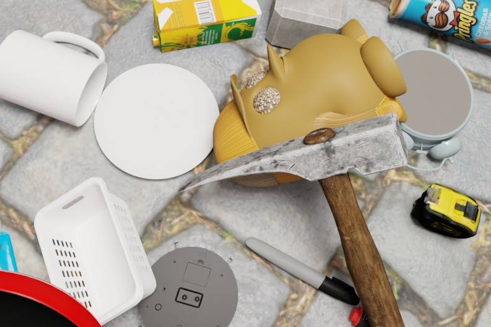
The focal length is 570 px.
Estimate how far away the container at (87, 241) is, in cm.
53.5
